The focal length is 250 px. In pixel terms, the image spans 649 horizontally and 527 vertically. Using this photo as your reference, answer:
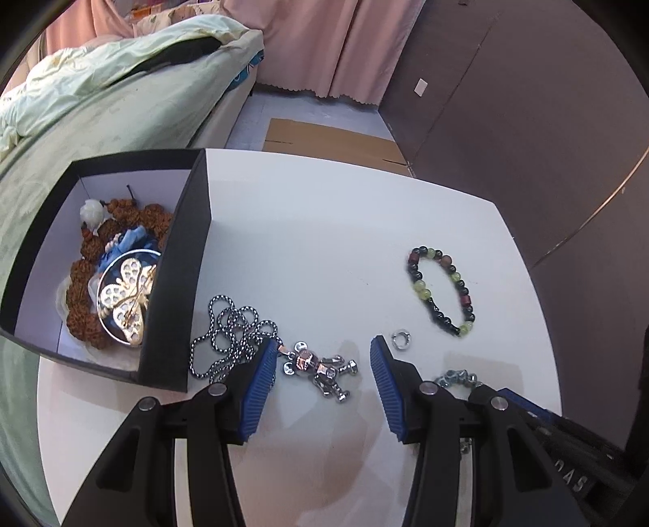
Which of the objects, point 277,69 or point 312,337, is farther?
point 277,69

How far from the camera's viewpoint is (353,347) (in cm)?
14.3

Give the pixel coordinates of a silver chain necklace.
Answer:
(231, 337)

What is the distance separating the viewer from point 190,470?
1.54 inches

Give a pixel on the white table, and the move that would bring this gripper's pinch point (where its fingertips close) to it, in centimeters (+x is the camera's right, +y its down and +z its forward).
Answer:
(324, 227), offset (0.0, -7.2, 5.1)

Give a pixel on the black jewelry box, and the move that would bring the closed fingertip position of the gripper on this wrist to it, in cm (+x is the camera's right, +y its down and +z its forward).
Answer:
(190, 260), offset (-7.1, -4.4, -1.2)

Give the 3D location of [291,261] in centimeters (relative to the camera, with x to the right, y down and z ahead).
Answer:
(-2.1, -1.1, 16.1)

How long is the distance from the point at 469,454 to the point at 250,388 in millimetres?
158

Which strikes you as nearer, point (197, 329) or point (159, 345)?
point (159, 345)

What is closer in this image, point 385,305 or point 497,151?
point 385,305

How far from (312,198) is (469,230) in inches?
6.61

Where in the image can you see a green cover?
(101, 106)

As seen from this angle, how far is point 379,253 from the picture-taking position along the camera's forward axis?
0.182m

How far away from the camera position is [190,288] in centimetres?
12.1

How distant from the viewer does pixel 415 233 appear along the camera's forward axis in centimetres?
20.3

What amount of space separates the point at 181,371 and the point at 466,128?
103.1 centimetres

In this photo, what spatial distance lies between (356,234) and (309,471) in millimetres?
162

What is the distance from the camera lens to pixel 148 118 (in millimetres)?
227

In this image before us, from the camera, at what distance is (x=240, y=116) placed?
1.032 meters

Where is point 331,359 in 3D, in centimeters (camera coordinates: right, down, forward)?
(0.4, 4.6, 13.5)

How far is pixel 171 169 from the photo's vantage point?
11.5cm
